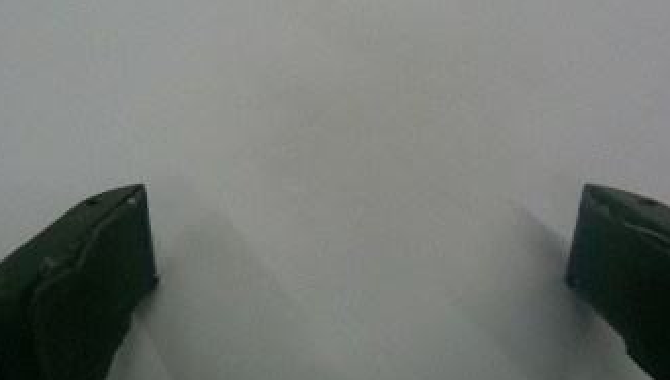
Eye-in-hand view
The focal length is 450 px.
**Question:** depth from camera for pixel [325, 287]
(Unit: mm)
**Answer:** 103 mm

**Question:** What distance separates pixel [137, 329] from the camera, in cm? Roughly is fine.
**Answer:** 10 cm

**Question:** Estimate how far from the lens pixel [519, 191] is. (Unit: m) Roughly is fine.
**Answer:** 0.11 m

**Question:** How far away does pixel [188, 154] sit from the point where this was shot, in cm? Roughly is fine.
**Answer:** 11 cm

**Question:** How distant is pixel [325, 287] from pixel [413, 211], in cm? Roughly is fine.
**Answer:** 3 cm

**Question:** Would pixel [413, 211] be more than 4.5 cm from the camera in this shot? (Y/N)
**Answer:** Y

